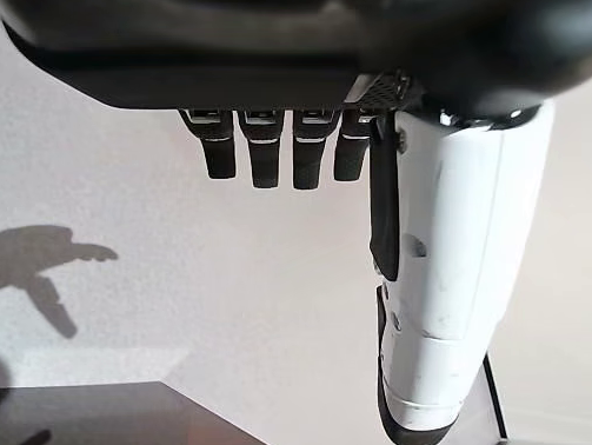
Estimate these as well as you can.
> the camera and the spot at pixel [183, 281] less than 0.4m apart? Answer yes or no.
no
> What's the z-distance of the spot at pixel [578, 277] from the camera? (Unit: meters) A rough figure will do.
about 1.31m
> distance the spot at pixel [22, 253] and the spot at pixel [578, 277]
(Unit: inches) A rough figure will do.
about 61in
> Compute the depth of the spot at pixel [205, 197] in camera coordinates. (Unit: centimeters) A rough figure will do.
about 81cm
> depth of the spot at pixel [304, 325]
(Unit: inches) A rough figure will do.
about 36in
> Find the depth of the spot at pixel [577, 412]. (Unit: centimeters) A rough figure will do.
about 136cm
